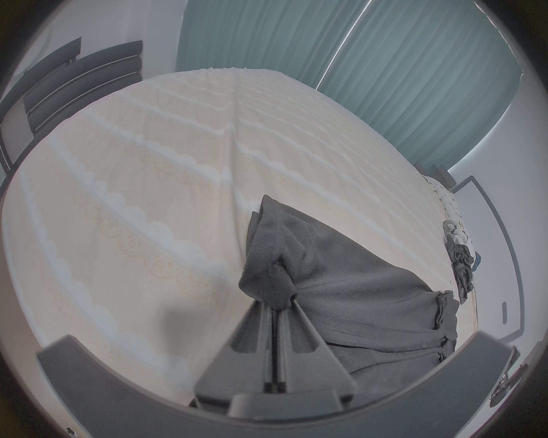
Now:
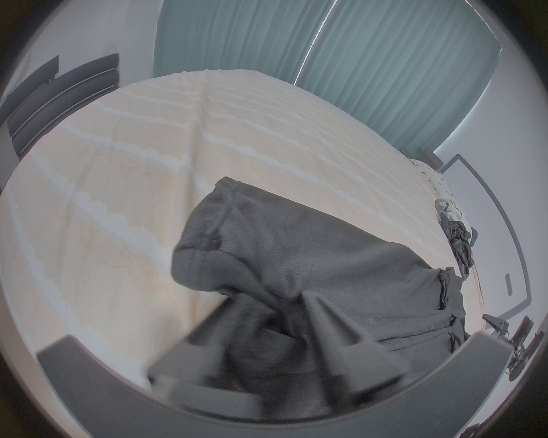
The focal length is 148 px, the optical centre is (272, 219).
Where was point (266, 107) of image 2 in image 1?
[293, 116]
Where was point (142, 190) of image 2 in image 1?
[181, 200]
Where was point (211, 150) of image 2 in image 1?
[245, 162]
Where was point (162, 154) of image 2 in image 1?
[198, 162]
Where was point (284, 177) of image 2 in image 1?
[311, 196]
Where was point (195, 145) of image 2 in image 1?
[230, 155]
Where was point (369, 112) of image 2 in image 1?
[388, 124]
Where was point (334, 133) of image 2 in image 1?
[355, 148]
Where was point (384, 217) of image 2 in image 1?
[394, 239]
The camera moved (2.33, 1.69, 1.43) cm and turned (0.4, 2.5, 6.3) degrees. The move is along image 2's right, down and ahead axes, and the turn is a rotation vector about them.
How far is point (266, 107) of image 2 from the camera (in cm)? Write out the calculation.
Same point in image 1: (293, 116)
Lens distortion: too large to triangulate
Estimated depth ≈ 29.6 cm
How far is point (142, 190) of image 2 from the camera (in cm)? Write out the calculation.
Same point in image 1: (181, 200)
Lens distortion: too large to triangulate
Estimated depth ≈ 9.8 cm
